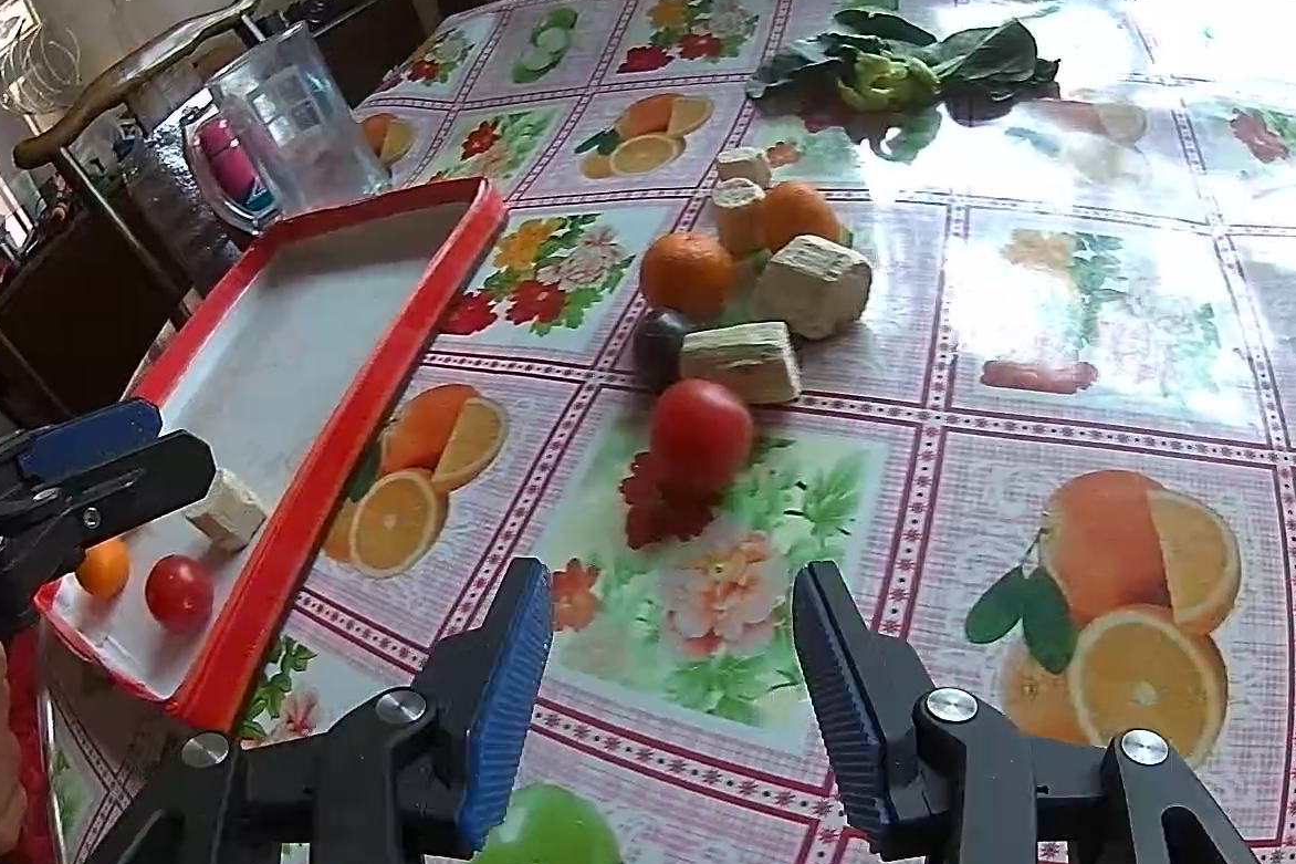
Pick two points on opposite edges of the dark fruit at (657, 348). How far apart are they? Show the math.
True size ~ 2.8 cm
Edges: (647, 388), (667, 311)
Size in the image = sqrt((667 - 647)**2 + (388 - 311)**2) = 80 px
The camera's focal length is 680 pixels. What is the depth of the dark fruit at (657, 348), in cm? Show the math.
Depth = focal length * true size / size in the image = 680 * 2.8 / 80 = 23.8 cm
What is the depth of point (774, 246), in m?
0.259
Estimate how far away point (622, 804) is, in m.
0.150
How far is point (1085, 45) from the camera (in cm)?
31.0
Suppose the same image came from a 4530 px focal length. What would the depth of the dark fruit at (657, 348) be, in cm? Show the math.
Depth = focal length * true size / size in the image = 4530 * 2.8 / 80 = 158.6 cm
